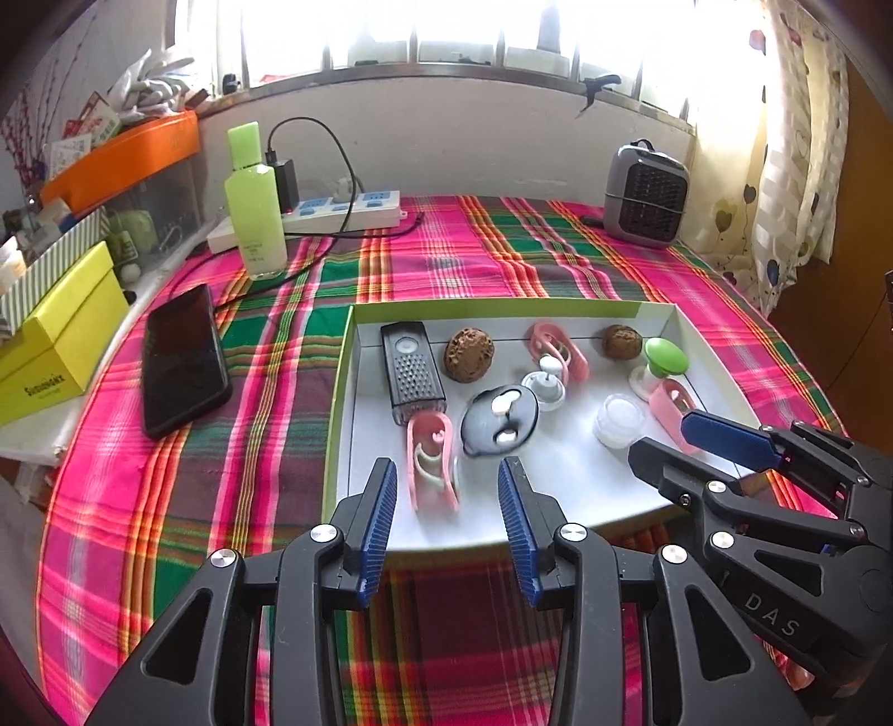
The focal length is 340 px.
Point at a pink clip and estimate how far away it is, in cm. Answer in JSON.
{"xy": [547, 339], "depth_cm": 21.1}
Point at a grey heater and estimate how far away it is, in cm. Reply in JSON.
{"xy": [646, 190], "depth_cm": 32.7}
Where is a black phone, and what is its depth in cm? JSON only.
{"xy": [187, 381], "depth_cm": 18.8}
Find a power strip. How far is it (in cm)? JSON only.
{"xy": [377, 210], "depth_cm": 35.1}
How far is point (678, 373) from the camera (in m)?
0.176
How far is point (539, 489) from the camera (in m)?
0.159
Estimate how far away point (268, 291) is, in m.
0.277
